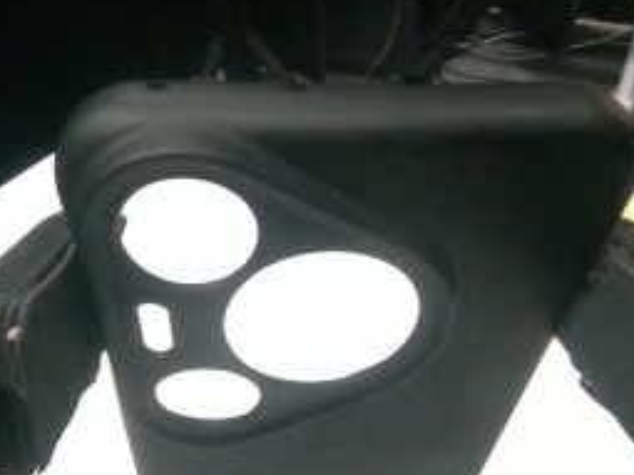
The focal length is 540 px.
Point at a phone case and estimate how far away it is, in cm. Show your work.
Position in the image: (346, 304)
Endpoints: (95, 292), (575, 292)
Size in pixels = 575 − 95 = 480 px
Real size ≈ 7.1 cm
Distance from the camera = focal length × real size ÷ size in pixels = 540 × 7.1 ÷ 480 = 8.0 cm
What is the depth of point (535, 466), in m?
0.27
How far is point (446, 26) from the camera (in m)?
1.74
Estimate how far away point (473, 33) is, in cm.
199.0
